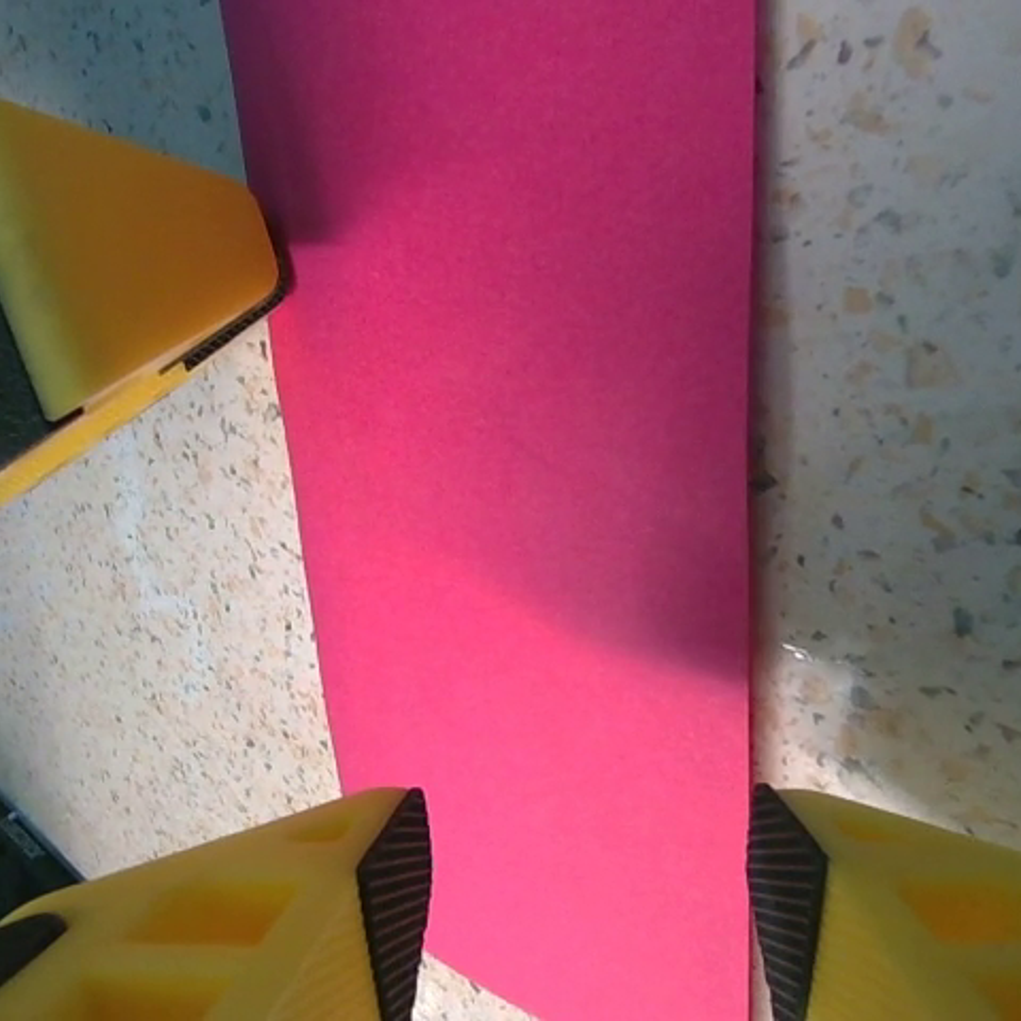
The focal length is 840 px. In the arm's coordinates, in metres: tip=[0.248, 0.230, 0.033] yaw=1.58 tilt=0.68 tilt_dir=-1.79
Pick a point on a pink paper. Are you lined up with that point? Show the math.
Pink paper: at (500, 186)
Going straight down, the gripper lands at: (708, 728)
Offset right in the picture ≈ -0.034 m
Offset up in the picture ≈ 0.069 m
Picture right, in the arm's axes = (cos(yaw), sin(yaw)) = (cos(1.58), sin(1.58)) = (-0.009, 1.000)
Picture up, in the arm's axes = (-sin(yaw), cos(yaw)) = (-1.000, -0.009)
Move = offset right × picture right + offset up × picture up = -0.034 × (-0.009, 1.000) + 0.069 × (-1.000, -0.009) = (-0.069, -0.035) m
New position = tip + move = (0.248, 0.230) + (-0.069, -0.035) = (0.179, 0.195) m
Distance to move = √((-0.069)² + (-0.035)²) = 0.077 m
Lined up (within 0.02 m)? 0.077 ≥ 0.02, so no
